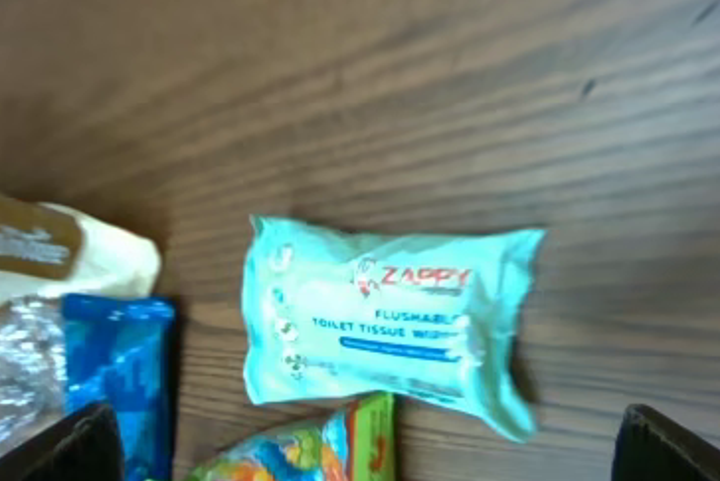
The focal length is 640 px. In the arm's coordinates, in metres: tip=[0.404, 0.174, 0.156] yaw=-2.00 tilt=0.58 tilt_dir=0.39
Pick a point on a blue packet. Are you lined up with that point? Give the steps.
Blue packet: pixel (117, 331)
Where the gripper would land: (553, 276)
Offset right in the image ≈ -0.203 m
Offset up in the image ≈ -0.039 m
Image right, in the arm's axes = (cos(yaw), sin(yaw)) = (cos(-2.00), sin(-2.00)) = (-0.416, -0.909)
Image up, in the arm's axes = (-sin(yaw), cos(yaw)) = (0.909, -0.416)
Move = offset right * image right + offset up * image up = -0.203 * (-0.416, -0.909) + (-0.039) * (0.909, -0.416) = (0.049, 0.201) m
Target = tip + move = (0.404, 0.174) + (0.049, 0.201) = (0.453, 0.375) m
Length of the move = sqrt(0.049^2 + 0.201^2) = 0.207 m
Lined up (within 0.02 m)? 0.207 >= 0.02, so no
